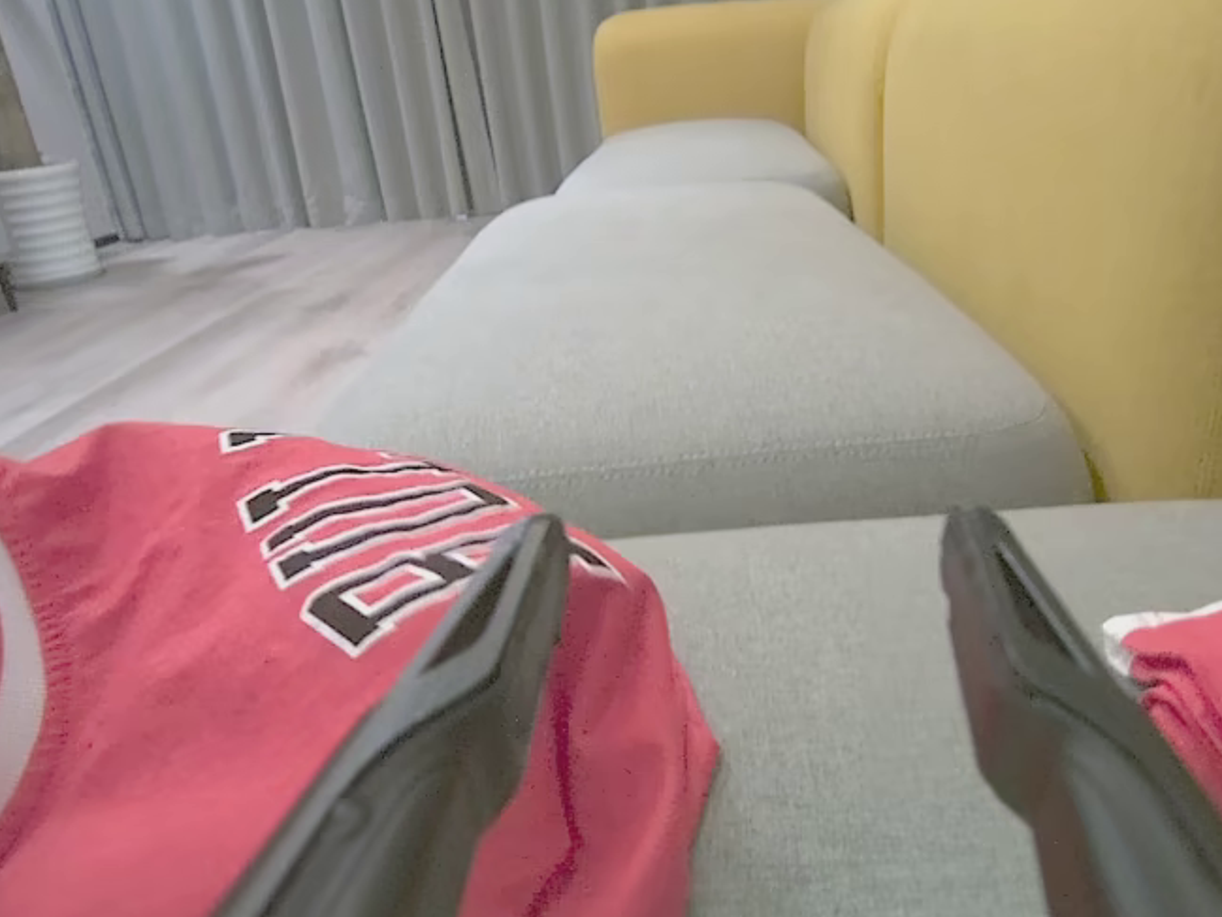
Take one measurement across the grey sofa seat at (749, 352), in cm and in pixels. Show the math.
Actual span ≈ 50.6 cm
Opposite edges: (349, 382), (986, 335)
Span in pixels = sqrt((986 - 349)^2 + (382 - 335)^2) = 639 px
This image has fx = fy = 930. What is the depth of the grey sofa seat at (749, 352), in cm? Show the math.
Depth = focal length * actual span / span in pixels = 930 * 50.6 / 639 = 73.6 cm
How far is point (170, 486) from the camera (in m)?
0.25
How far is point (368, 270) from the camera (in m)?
2.82
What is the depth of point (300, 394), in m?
1.79
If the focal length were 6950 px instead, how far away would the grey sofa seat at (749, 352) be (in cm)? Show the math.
Depth = focal length * actual span / span in pixels = 6950 * 50.6 / 639 = 550.3 cm
